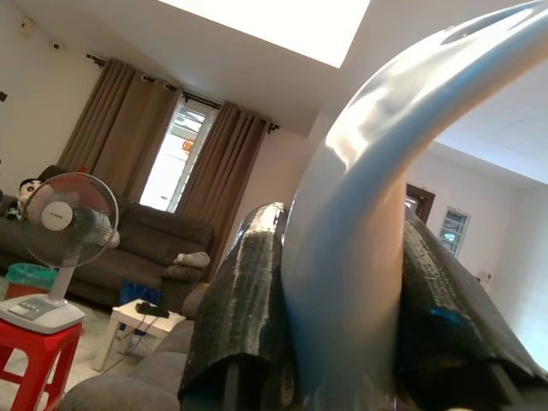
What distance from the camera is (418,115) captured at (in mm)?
70

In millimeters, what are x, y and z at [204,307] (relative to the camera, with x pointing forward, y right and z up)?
(65, -13, -20)

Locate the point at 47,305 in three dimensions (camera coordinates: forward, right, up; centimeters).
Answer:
(123.3, -80.6, -37.5)

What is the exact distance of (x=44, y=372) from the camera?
1.08m

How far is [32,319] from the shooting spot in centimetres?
112.0

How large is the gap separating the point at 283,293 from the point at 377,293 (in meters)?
0.02

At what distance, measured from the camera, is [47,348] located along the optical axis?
1.09 m

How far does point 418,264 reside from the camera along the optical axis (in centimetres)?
6.3

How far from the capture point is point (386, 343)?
0.06m

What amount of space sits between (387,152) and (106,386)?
1024mm

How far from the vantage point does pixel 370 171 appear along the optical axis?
0.231ft

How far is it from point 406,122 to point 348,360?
4.7 centimetres

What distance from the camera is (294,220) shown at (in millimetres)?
63

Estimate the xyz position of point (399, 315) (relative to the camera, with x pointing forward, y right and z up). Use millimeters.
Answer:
(61, 22, -20)

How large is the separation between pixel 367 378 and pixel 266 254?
0.03m

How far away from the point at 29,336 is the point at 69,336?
154mm

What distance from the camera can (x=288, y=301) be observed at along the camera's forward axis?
61 millimetres
